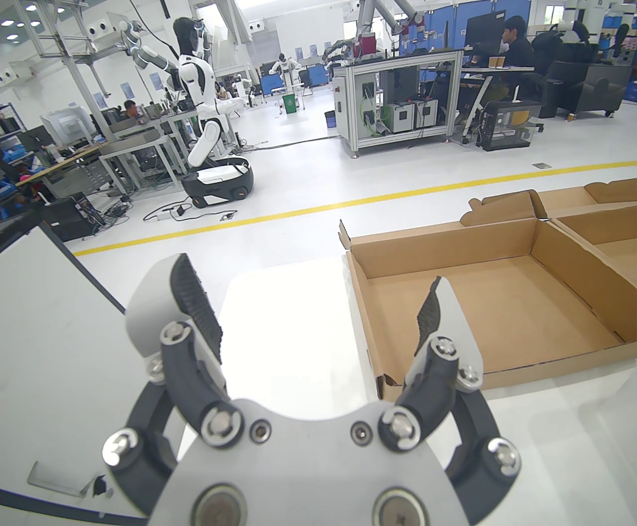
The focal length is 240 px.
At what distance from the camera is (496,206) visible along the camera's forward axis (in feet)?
1.512

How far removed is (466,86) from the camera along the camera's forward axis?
248.1 cm

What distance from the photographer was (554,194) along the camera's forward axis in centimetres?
55.7

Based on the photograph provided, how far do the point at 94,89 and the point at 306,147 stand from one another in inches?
141.36

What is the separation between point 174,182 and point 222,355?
343.4 centimetres

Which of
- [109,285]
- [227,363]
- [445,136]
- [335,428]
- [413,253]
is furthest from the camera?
[445,136]

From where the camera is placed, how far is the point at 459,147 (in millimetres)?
2538

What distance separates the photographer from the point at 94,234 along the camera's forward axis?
2.507 meters

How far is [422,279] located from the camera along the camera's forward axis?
0.394 metres

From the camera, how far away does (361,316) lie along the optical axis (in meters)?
0.281

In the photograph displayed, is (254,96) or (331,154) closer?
(331,154)

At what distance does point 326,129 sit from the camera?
402.6 centimetres

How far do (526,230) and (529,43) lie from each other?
354.0 cm

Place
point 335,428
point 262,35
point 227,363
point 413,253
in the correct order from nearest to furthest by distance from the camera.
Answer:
1. point 335,428
2. point 227,363
3. point 413,253
4. point 262,35

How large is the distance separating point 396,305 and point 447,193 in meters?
1.942

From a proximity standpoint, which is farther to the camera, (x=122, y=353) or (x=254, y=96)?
(x=254, y=96)

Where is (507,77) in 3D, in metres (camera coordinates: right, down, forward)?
(2.070, -1.992, 2.287)

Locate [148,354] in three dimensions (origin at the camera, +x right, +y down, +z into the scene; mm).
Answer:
(-55, 30, 79)

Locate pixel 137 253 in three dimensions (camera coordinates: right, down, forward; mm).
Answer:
(-1537, -117, 2052)

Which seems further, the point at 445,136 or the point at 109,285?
the point at 445,136

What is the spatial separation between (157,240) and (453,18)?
3851mm

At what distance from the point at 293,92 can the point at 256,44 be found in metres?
1.434

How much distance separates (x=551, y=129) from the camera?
2.554 metres
